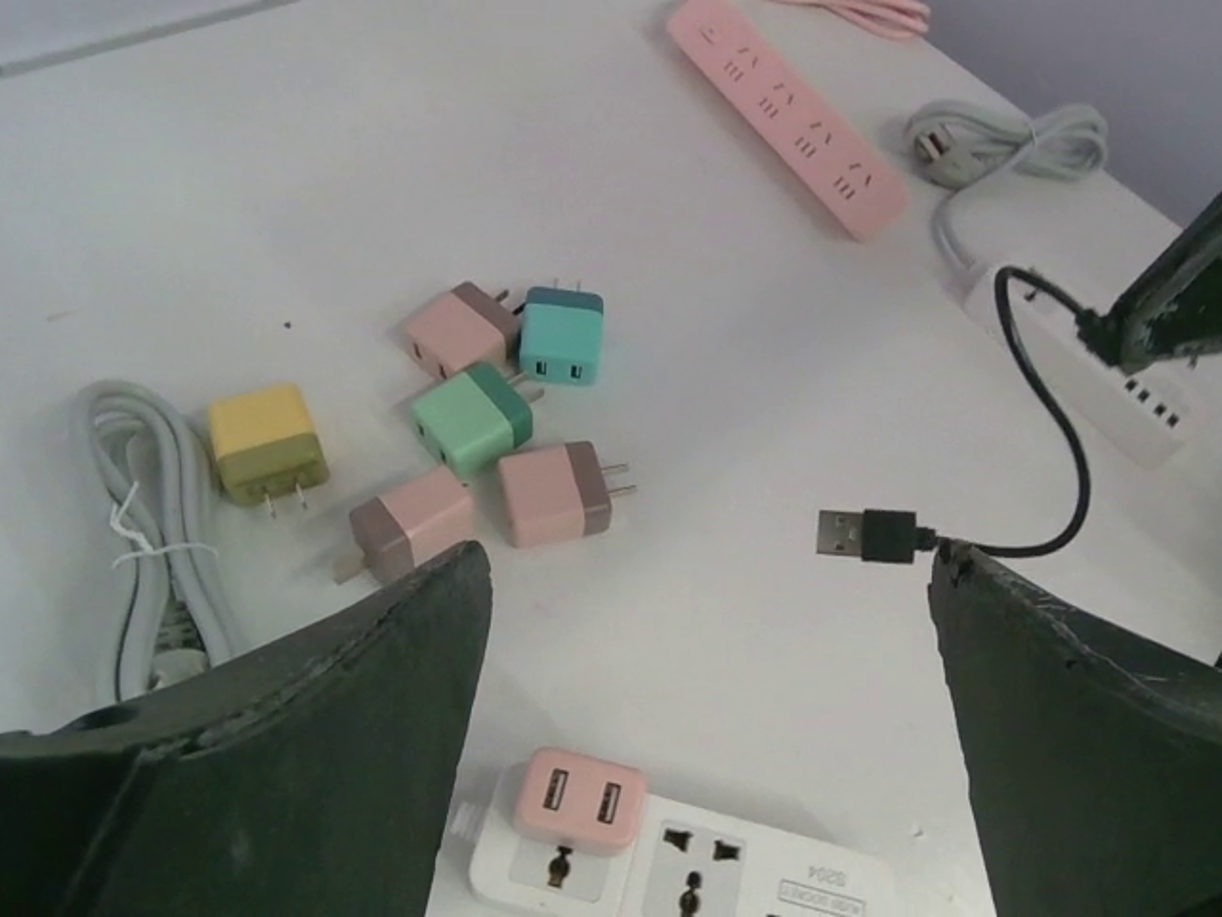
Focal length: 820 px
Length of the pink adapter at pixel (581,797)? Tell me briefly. The physical length of the pink adapter at pixel (581,797) comes to roughly 3.9 cm.
